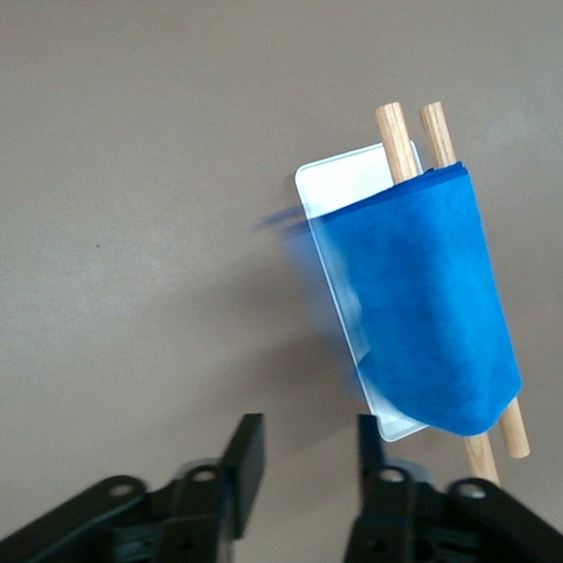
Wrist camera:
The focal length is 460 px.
Question: Would the hand remain short of the towel at (427, 305) following a 19 centimetres forward move along its axis?
A. No
B. Yes
Answer: A

Question: Per the end effector's camera, does it need to go up or down to point at the rods at (393, 135)?
A. up
B. down
Answer: A

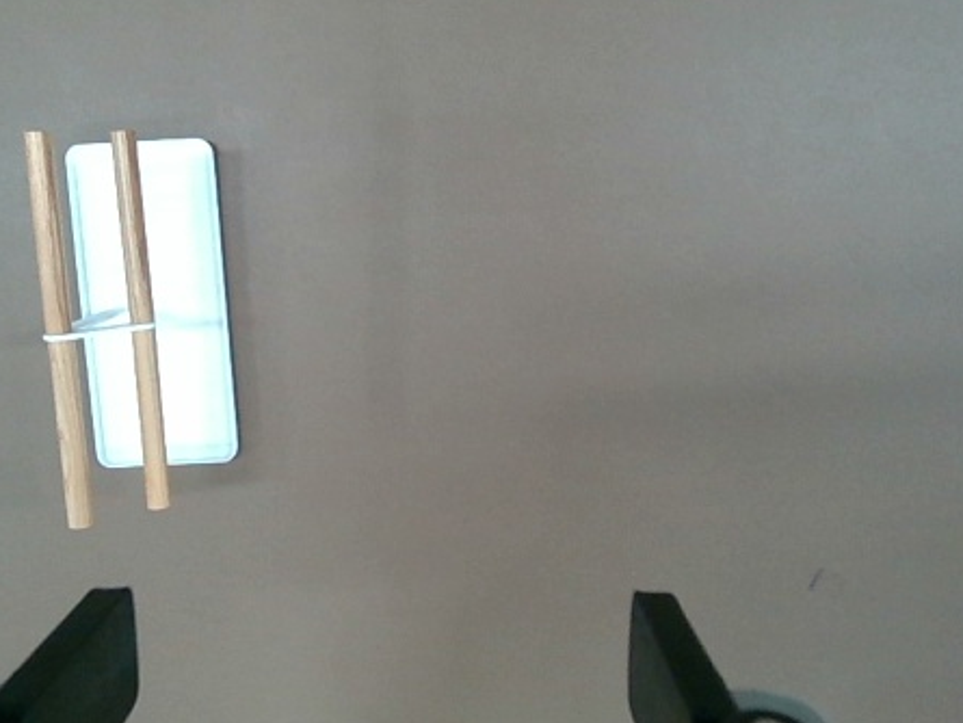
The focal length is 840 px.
Question: Would the hand remain short of the rack at (139, 319) following a 70 centimetres forward move along its axis?
A. No
B. Yes
Answer: A

Question: Per the end effector's camera, does it need to go up or down to point at the rack at (139, 319)?
A. up
B. down
Answer: A

